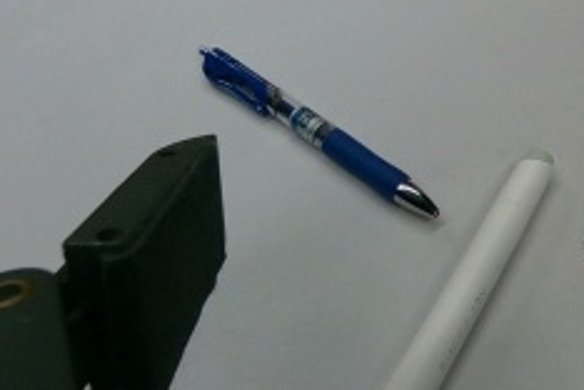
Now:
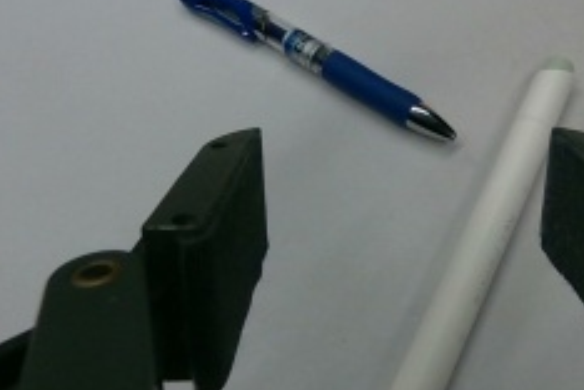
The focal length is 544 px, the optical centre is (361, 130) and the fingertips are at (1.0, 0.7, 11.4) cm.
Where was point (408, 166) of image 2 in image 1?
[392, 238]
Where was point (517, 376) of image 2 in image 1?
out of view
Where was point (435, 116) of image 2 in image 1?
[422, 194]
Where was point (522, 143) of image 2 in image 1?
[499, 224]
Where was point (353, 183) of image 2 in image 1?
[338, 250]
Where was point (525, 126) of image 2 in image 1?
[504, 208]
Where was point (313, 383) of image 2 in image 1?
out of view
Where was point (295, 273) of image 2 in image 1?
[274, 329]
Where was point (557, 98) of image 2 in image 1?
[536, 186]
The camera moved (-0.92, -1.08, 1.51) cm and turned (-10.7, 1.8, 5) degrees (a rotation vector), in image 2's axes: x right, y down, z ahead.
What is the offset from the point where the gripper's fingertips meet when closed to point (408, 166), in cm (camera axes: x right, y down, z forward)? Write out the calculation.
Match in image 1: (392, 238)
Lens distortion: small
Corrected for the turn = (392, 238) rotated by (10.7, -1.8, -5) degrees = (379, 133)
Shift in y = 133 - 166 = -33 px
Pixels from centre = 133 - 130 = 3 px
Depth = (focal length · move down - pixels from centre · move ahead) / shift = (544 · (-1.08) - 3 · 1.51) / (-33) = (-587.52 - 4.53) / (-33) = -592.05 / (-33) = 17.9 cm
Right of the camera = (x - centre x) · depth / focal length = (408 - 361) · 17.9 / 544 = 1.5 cm
Down from the camera = (y - centre y) · depth / focal length = (166 - 130) · 17.9 / 544 = 1.2 cm
From the fingertips = (right, down, depth) - fingertips = (1.5, 1.2, 17.9) - (1.0, 0.7, 11.4) = (0.5, 0.5, 6.5) cm
Between the fingers? no
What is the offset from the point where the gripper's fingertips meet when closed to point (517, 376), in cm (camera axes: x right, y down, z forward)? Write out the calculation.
Match in image 1: out of view, so can't triangulate
Estimated depth ≈ 14.4 cm
Right of the camera = (x - centre x) · depth / focal length = (517 - 361) · 14.4 / 544 = 4.1 cm
Down from the camera = (y - centre y) · depth / focal length = (376 - 130) · 14.4 / 544 = 6.5 cm
From the fingertips = (right, down, depth) - fingertips = (4.1, 6.5, 14.4) - (1.0, 0.7, 11.4) = (3.1, 5.8, 3.0) cm
Between the fingers? no
